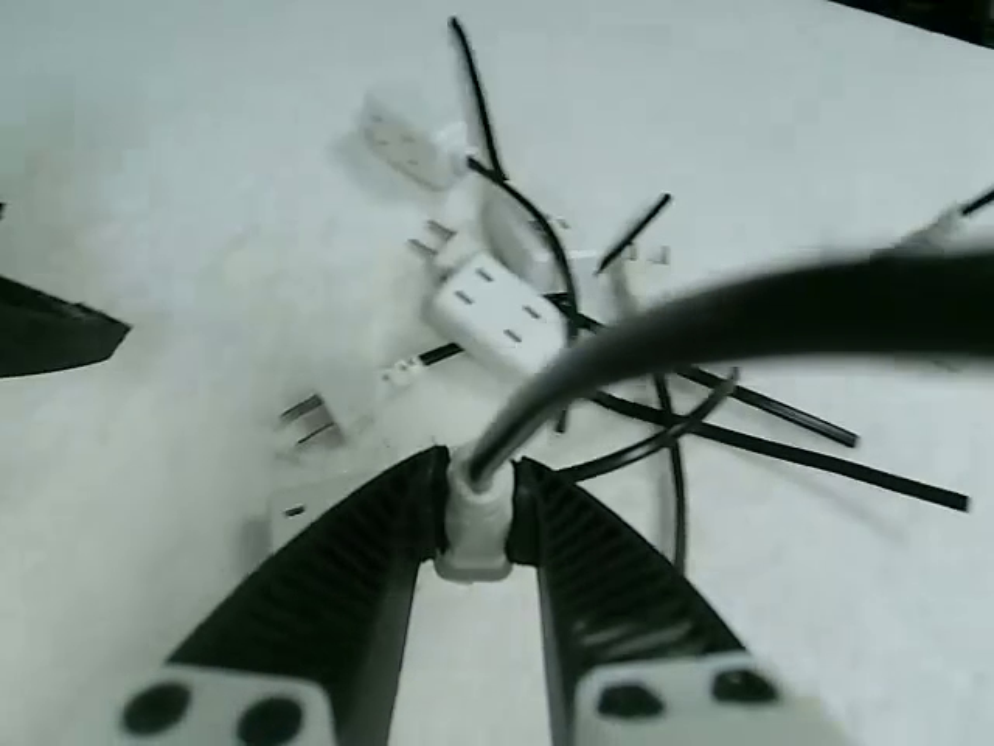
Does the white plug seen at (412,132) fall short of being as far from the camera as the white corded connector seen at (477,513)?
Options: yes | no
no
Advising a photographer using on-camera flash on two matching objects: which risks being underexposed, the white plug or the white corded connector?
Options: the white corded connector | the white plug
the white plug
